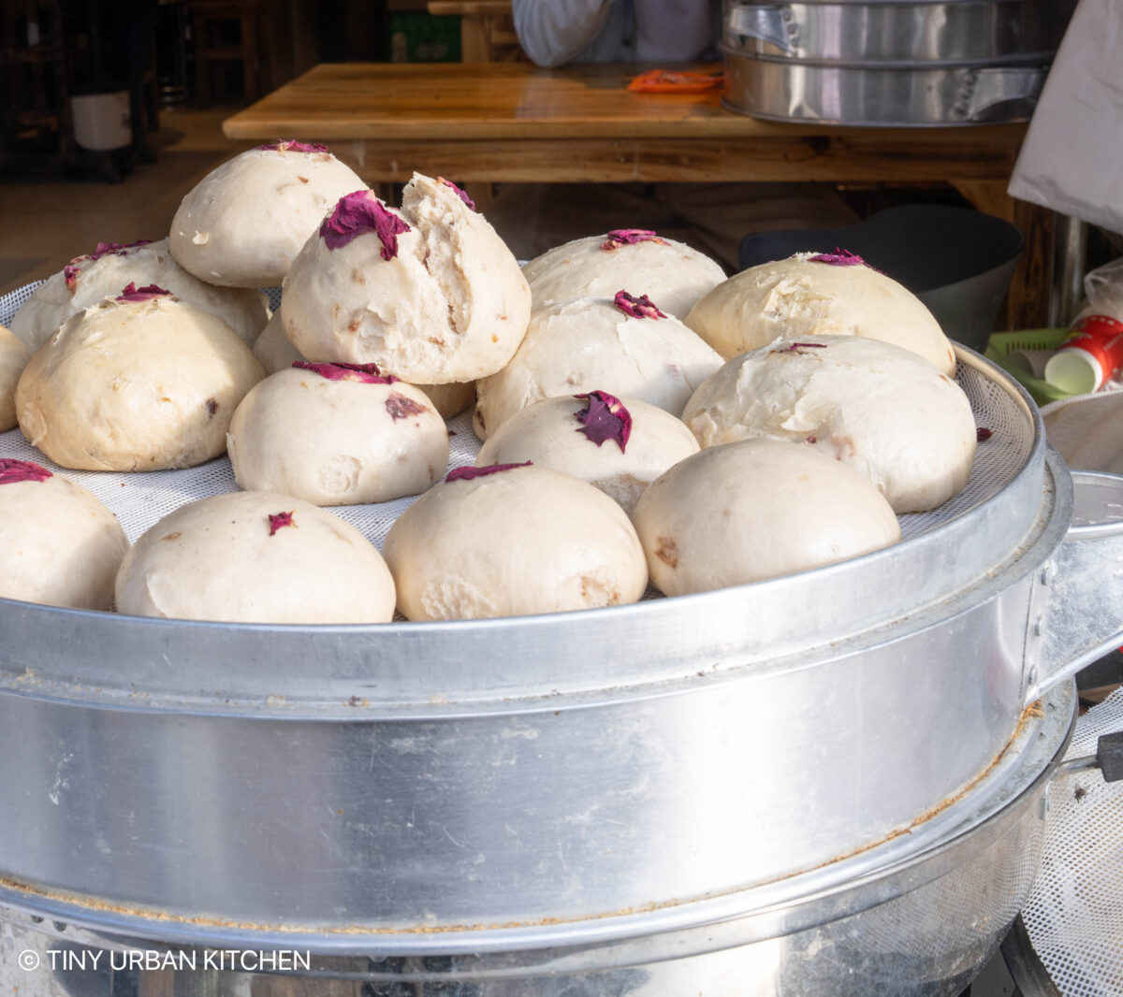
[request] Straight-line distance, the orange object on table at x=675, y=82 to the wooden table at x=621, y=141? Measure in cm. No need to be exact.
[reply] 26
